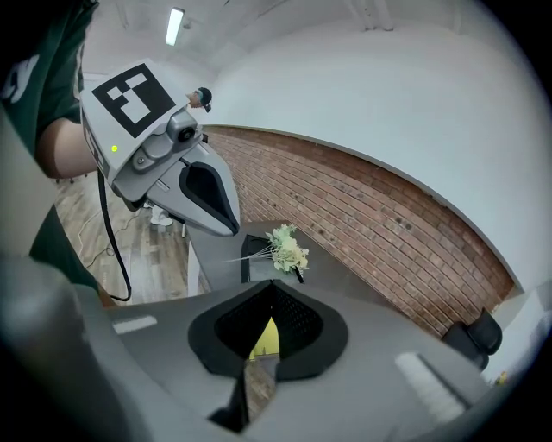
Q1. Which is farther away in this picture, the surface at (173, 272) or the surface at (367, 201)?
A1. the surface at (173, 272)

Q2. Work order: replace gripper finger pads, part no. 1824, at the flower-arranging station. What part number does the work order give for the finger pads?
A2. Part no. 1824

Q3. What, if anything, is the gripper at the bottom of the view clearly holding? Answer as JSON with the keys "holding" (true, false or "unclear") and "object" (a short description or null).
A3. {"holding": "unclear", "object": "something yellow is visible between the jaws"}

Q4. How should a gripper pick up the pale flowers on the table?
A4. Grip them lightly by the stems so the petals aren't crushed.

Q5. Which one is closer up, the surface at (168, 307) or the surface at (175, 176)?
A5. the surface at (168, 307)

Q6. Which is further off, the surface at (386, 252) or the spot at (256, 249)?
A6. the surface at (386, 252)

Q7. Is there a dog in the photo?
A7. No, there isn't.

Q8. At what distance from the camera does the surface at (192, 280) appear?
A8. about 66.7 centimeters

